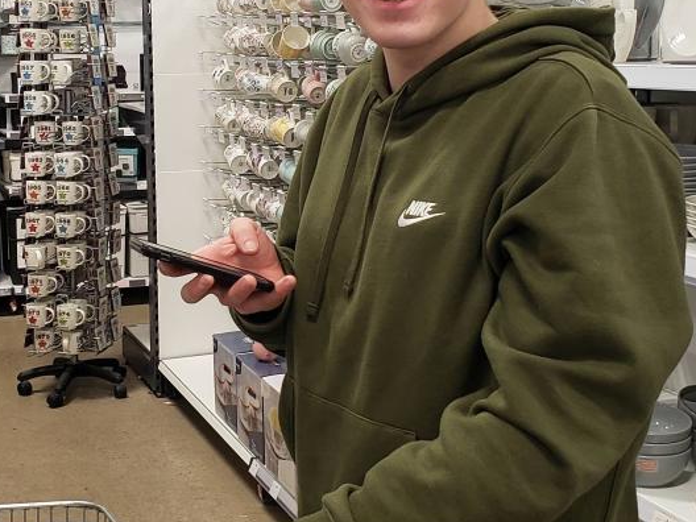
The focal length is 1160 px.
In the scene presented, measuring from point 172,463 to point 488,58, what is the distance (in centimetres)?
348

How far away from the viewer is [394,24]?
4.05ft

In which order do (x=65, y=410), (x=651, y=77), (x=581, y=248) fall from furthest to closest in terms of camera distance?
1. (x=65, y=410)
2. (x=651, y=77)
3. (x=581, y=248)

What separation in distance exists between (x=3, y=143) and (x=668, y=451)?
4.89m

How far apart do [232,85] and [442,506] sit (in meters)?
4.00

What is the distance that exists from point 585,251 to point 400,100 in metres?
0.37

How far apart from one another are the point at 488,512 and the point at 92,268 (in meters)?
4.41

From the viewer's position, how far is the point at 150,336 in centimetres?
531

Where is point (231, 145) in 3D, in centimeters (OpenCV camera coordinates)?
(-51, -50, 499)

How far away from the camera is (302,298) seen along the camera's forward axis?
4.73 ft

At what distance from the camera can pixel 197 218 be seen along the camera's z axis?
5240mm

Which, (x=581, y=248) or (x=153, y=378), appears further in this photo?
(x=153, y=378)

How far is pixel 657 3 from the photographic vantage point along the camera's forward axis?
288cm

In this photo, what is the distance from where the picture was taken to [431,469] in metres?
1.05

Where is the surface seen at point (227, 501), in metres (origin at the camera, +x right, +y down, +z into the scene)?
(-0.43, 0.85, 4.11)

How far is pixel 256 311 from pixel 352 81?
34 centimetres

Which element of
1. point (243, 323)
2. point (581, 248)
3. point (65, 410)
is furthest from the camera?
point (65, 410)

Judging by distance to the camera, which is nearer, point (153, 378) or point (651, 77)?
point (651, 77)

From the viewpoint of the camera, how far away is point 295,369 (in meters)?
1.46

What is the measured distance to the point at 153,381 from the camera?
531 centimetres

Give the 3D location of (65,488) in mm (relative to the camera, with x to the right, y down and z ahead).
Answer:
(-1027, 826, 4189)

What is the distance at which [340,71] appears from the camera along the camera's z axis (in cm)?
407

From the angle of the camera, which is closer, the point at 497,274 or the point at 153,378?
the point at 497,274
